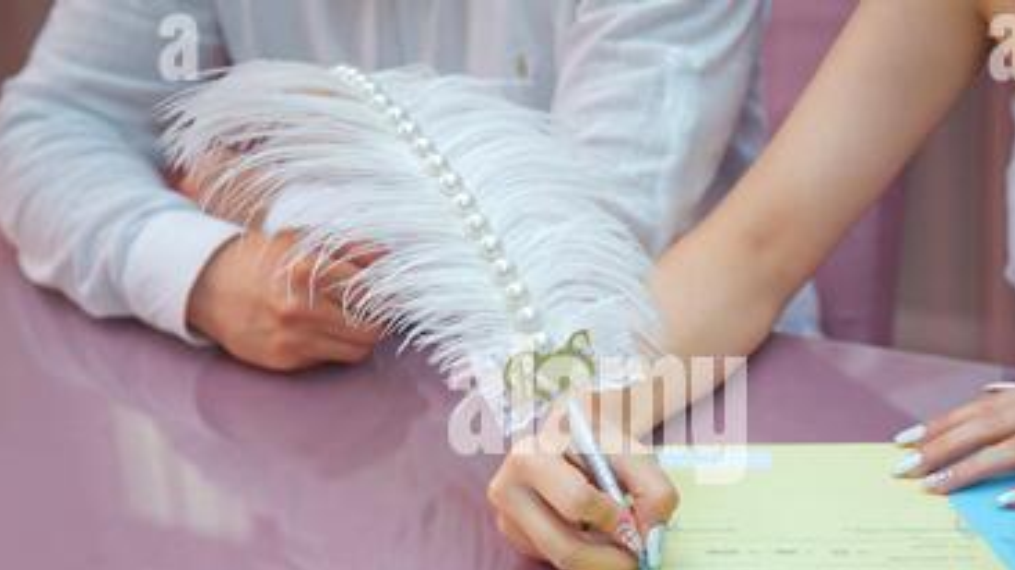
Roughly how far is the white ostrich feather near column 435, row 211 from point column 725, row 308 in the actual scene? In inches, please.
about 7.4 in
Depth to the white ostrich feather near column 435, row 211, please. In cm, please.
about 121.4 cm
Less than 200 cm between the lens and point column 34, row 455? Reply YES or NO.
YES
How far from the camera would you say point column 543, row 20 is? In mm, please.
about 1439 mm
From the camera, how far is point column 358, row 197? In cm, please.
about 122.8 cm
